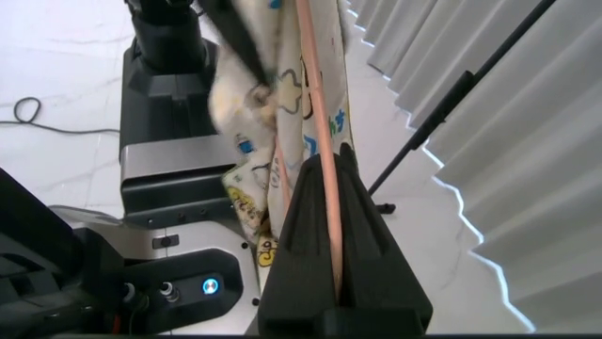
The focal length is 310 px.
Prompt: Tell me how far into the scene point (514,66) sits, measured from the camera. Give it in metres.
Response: 1.278 metres from the camera.

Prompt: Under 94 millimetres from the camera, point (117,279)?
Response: no

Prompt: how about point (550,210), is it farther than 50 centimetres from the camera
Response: yes

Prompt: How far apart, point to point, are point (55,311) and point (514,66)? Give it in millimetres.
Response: It comes to 1618 millimetres.

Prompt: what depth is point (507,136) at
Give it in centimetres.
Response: The camera is 130.7 centimetres from point (507,136).

